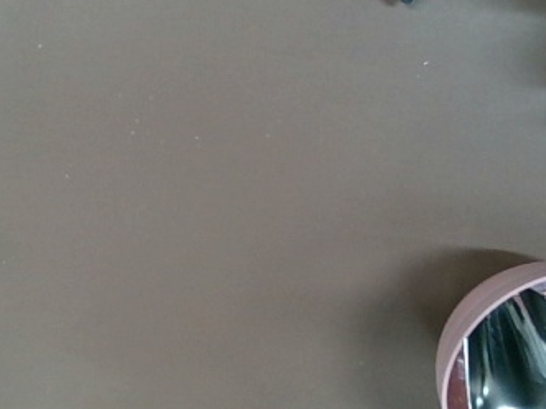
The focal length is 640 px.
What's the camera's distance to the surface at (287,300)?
approx. 594 mm
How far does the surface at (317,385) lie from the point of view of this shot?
approx. 621 mm
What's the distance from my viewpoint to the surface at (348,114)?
approx. 552 mm
